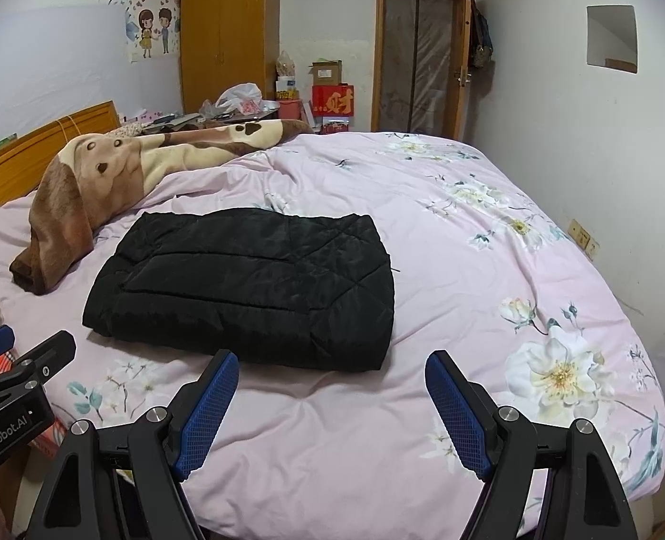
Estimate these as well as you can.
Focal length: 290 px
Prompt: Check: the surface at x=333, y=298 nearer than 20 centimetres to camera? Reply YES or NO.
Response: NO

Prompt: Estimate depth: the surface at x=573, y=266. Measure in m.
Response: Relative to the camera, the surface at x=573, y=266 sits at a depth of 0.483 metres.

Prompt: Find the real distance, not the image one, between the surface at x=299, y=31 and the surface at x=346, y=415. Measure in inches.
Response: A string stretched from the surface at x=299, y=31 to the surface at x=346, y=415 would measure 125.0 inches.

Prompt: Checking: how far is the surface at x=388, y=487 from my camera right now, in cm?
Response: Relative to the camera, the surface at x=388, y=487 sits at a depth of 24.3 centimetres.

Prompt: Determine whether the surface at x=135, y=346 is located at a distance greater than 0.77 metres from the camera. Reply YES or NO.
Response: NO

